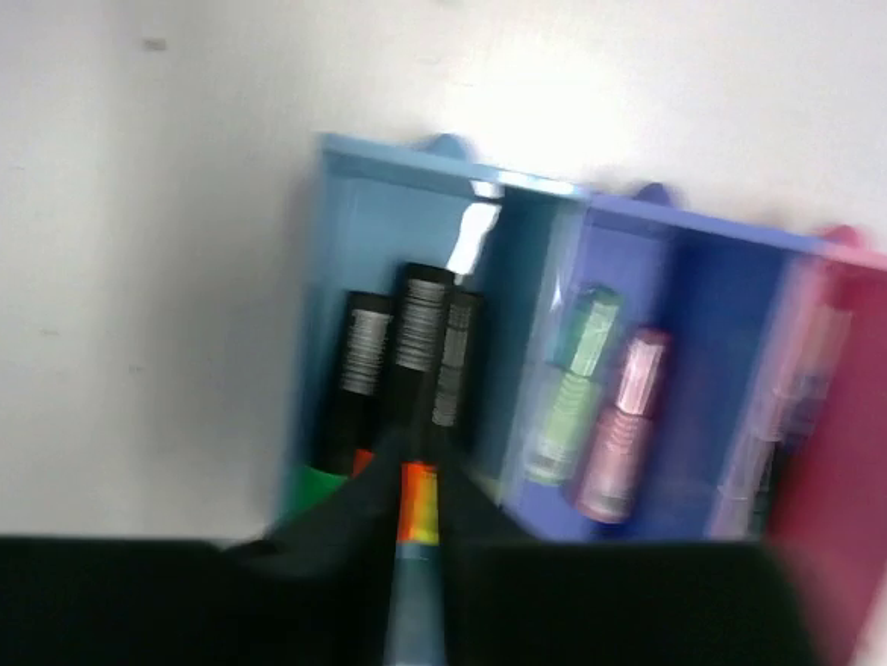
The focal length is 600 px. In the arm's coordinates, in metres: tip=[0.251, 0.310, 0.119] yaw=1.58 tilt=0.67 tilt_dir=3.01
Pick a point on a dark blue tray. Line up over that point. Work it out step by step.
Dark blue tray: at (717, 349)
Where the gripper would land: (405, 368)
Error right in the image ≈ 0.110 m
Error up in the image ≈ 0.011 m
Image right, in the arm's axes = (cos(yaw), sin(yaw)) = (cos(1.58), sin(1.58)) = (-0.009, 1.000)
Image up, in the arm's axes = (-sin(yaw), cos(yaw)) = (-1.000, -0.009)
Move = error right × image right + error up × image up = 0.110 × (-0.009, 1.000) + 0.011 × (-1.000, -0.009) = (-0.012, 0.110) m
Target = tip + move = (0.251, 0.310) + (-0.012, 0.110) = (0.239, 0.420) m
Distance to move = √((-0.012)² + 0.110²) = 0.111 m
Lined up to begin with (within 0.02 m)? 0.111 ≥ 0.02, so no
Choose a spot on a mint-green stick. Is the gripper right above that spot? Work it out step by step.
Mint-green stick: at (573, 387)
Where the gripper would land: (405, 368)
Error right in the image ≈ 0.068 m
Error up in the image ≈ -0.010 m
Image right, in the arm's axes = (cos(yaw), sin(yaw)) = (cos(1.58), sin(1.58)) = (-0.009, 1.000)
Image up, in the arm's axes = (-sin(yaw), cos(yaw)) = (-1.000, -0.009)
Move = error right × image right + error up × image up = 0.068 × (-0.009, 1.000) + (-0.010) × (-1.000, -0.009) = (0.009, 0.068) m
Target = tip + move = (0.251, 0.310) + (0.009, 0.068) = (0.260, 0.378) m
Distance to move = √(0.009² + 0.068²) = 0.069 m
Lined up (within 0.02 m)? 0.069 ≥ 0.02, so no
